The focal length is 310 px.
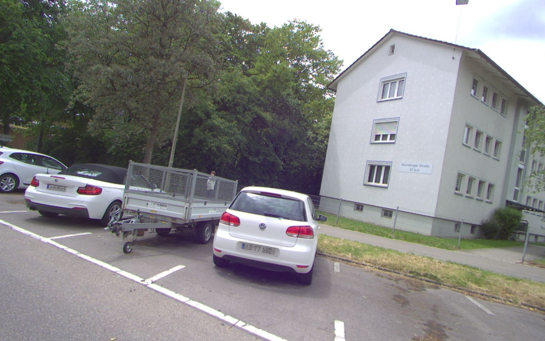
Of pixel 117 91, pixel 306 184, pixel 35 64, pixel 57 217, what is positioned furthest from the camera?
pixel 306 184

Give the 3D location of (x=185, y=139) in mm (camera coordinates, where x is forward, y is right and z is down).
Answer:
(18196, -5143, -1762)

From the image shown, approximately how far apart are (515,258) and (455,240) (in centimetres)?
271

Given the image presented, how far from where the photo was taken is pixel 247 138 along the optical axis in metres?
20.7

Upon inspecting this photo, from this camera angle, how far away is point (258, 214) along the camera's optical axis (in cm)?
486

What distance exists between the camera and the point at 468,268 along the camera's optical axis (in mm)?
7794

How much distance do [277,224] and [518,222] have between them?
779 inches

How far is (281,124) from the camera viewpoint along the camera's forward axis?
70.5ft

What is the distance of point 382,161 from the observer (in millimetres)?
18800

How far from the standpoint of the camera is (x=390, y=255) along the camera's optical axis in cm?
814

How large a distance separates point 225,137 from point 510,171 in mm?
18166

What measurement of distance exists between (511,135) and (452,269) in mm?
16994

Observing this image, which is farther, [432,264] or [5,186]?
[5,186]

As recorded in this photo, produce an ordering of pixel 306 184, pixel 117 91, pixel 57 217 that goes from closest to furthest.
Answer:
pixel 57 217
pixel 117 91
pixel 306 184

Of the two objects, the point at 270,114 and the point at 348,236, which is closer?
the point at 348,236

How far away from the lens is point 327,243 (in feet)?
28.9

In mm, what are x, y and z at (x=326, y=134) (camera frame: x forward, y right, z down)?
(25432, 4444, -2854)

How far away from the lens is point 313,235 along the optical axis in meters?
4.86

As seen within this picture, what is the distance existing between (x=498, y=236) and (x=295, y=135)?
14.8m

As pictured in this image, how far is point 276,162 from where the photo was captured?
74.5 ft

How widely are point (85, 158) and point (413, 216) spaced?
24721 mm

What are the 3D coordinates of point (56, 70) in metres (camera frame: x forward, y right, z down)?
(19.89, -13.69, -6.10)

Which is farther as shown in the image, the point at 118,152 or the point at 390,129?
the point at 118,152
